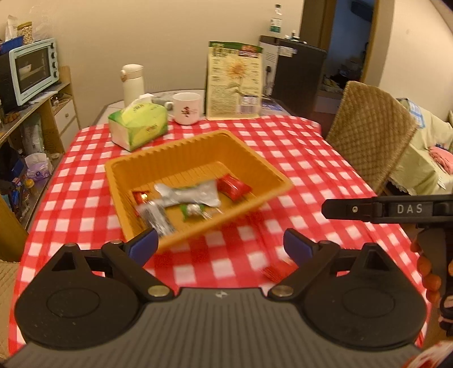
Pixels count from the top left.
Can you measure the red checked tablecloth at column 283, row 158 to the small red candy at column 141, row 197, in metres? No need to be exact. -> 0.36 m.
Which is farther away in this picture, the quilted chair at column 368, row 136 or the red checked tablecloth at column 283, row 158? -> The quilted chair.
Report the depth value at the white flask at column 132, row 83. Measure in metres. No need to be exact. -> 0.54 m.
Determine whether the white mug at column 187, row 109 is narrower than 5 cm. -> No.
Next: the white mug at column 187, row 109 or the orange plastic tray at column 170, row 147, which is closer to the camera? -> The orange plastic tray.
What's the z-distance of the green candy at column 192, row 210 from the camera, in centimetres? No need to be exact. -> 35 cm.
